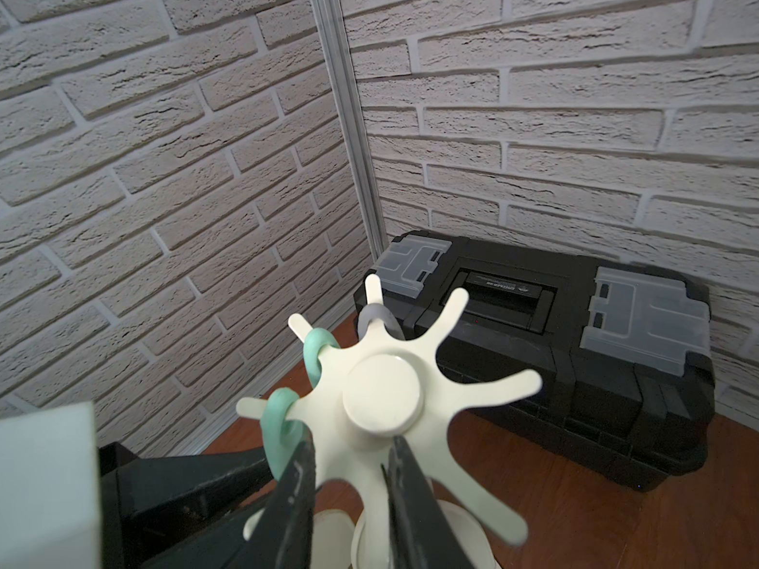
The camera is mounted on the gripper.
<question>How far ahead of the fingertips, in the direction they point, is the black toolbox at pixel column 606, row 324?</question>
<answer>23.4cm</answer>
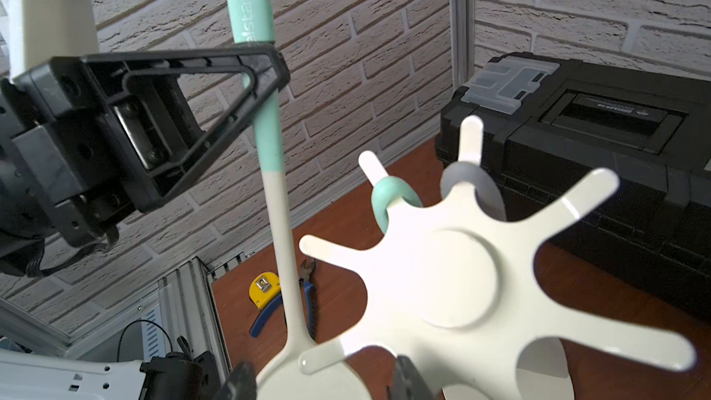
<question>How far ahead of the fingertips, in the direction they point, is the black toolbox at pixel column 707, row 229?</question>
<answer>21.6cm</answer>
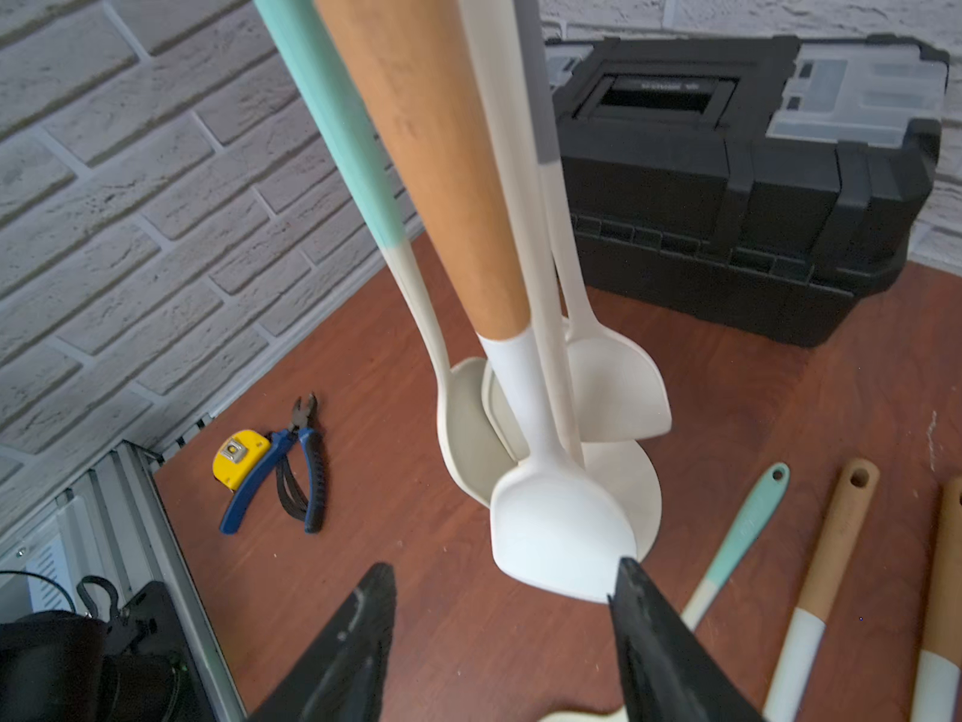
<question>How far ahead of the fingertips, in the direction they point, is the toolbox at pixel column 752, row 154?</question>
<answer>26.4cm</answer>
